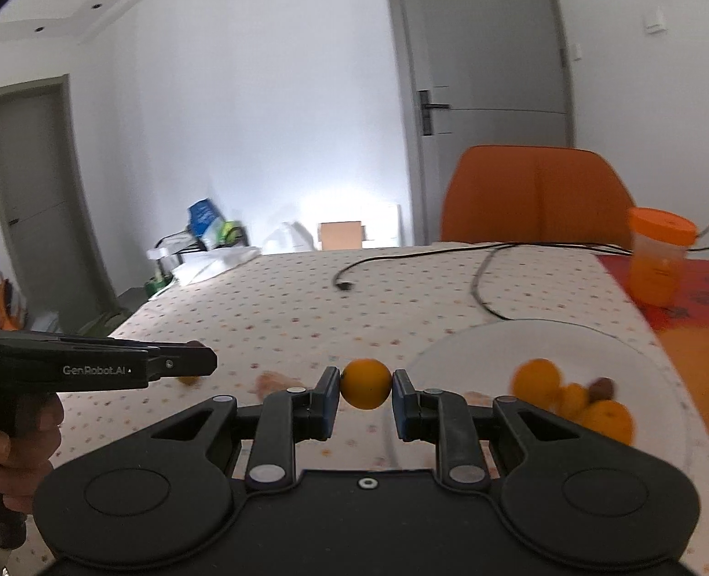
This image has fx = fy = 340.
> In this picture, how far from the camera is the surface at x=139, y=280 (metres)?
approx. 2.39m
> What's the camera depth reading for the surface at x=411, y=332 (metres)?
approx. 0.34m
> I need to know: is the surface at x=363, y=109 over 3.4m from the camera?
nope
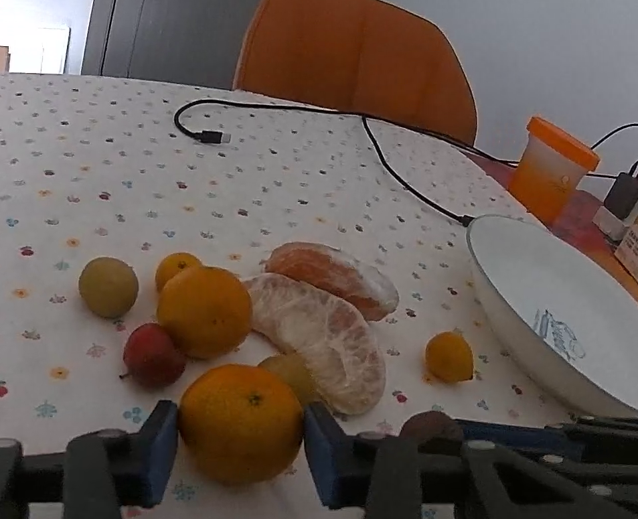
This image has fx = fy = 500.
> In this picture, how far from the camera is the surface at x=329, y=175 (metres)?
approx. 0.42m
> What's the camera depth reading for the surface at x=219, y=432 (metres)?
approx. 0.14m
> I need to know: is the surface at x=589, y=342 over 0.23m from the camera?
yep
